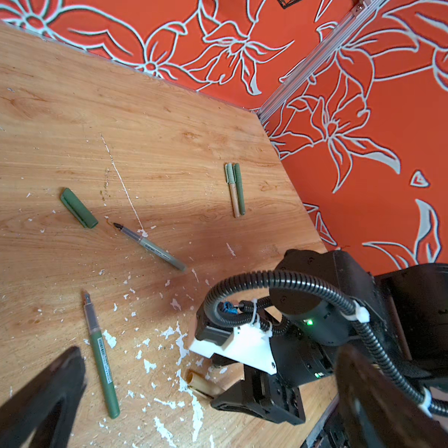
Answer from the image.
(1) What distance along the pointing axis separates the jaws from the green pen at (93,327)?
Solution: Approximately 131 mm
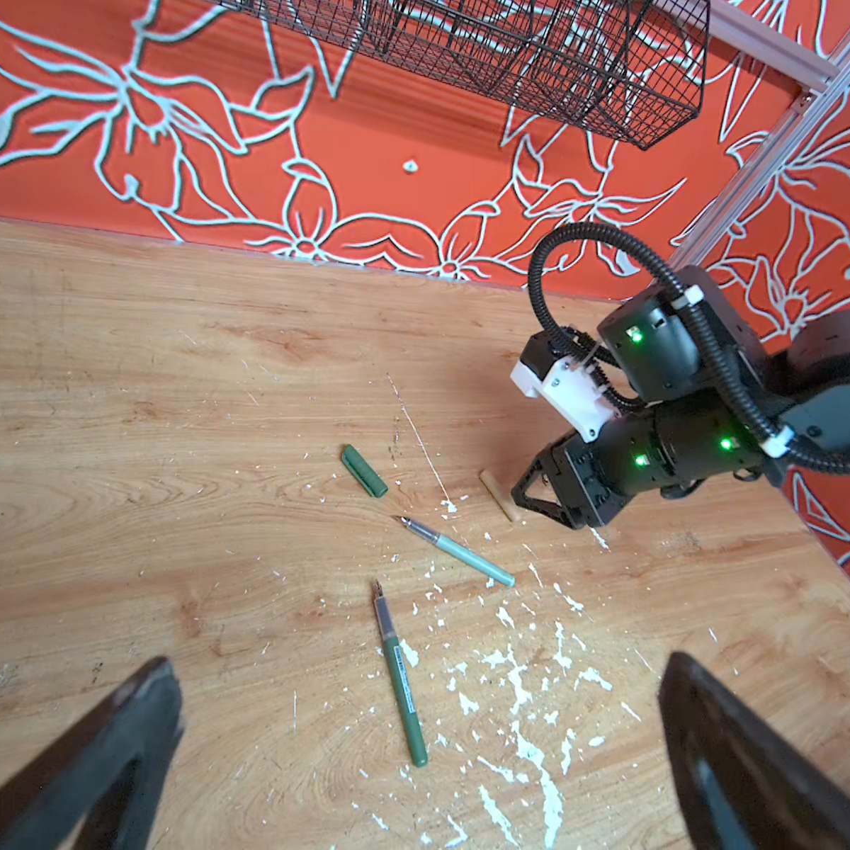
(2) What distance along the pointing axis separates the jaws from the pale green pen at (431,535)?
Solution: Approximately 283 mm
